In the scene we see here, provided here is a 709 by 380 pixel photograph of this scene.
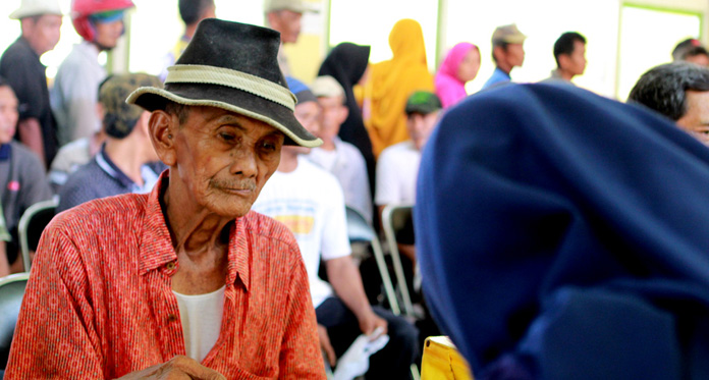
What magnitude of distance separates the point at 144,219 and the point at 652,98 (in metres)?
1.40

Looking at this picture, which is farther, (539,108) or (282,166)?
(282,166)

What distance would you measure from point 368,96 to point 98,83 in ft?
6.96

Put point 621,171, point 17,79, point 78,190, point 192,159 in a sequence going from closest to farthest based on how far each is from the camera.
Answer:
point 621,171 → point 192,159 → point 78,190 → point 17,79

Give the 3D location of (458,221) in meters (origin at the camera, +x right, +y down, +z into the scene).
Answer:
(0.09, 0.03, 0.68)

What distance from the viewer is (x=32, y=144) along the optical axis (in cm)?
413

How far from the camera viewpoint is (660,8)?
10.0 metres

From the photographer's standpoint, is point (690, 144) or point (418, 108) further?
point (418, 108)

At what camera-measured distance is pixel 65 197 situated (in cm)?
267

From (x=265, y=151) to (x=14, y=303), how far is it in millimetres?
722

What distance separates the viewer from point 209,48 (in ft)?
5.14

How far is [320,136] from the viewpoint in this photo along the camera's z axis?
14.3 feet

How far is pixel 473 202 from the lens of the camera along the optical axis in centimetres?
68

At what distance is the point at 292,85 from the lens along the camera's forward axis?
11.2 ft

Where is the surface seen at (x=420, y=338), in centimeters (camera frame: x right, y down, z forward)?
(31, 70, 359)

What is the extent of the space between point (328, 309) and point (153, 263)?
5.20 ft

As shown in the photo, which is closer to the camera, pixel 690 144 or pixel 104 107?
pixel 690 144

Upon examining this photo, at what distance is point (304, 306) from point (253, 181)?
0.97 ft

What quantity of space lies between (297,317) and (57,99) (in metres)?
3.29

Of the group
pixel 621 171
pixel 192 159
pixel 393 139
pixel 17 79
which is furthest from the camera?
pixel 393 139

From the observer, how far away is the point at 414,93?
4805 millimetres

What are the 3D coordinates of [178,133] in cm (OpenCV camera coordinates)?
(-37, -12, 161)

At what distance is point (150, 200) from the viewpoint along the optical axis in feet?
5.23
